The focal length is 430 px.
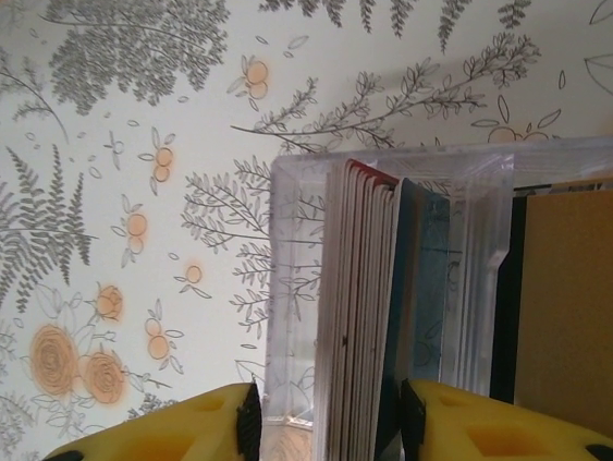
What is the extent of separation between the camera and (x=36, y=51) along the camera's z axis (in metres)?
0.25

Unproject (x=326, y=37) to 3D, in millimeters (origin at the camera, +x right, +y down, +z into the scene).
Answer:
(8, -78, 172)

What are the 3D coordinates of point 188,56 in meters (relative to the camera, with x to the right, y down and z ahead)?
(-0.055, -0.082, 0.203)

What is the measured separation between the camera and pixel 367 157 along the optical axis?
162 millimetres

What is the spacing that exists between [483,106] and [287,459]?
0.16m

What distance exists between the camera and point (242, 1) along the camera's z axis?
0.624 ft

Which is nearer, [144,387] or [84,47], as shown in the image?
[144,387]

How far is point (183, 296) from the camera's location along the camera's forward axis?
0.663 ft

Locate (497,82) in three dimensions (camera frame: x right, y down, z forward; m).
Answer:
(0.065, -0.051, 0.143)

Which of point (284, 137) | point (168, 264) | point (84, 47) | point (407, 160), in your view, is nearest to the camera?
point (407, 160)

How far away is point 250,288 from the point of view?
0.609ft

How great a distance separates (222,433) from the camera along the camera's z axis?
0.222ft

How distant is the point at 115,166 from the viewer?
223mm

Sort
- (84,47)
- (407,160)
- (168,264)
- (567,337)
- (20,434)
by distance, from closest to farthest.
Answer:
1. (567,337)
2. (407,160)
3. (168,264)
4. (84,47)
5. (20,434)

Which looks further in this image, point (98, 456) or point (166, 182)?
point (166, 182)

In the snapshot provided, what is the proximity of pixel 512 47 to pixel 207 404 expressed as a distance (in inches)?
5.65

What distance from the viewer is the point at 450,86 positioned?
0.15m

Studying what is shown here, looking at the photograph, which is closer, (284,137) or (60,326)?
(284,137)

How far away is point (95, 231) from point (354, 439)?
0.624 feet

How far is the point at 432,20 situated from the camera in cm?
15.3

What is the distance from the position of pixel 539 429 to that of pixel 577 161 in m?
0.10
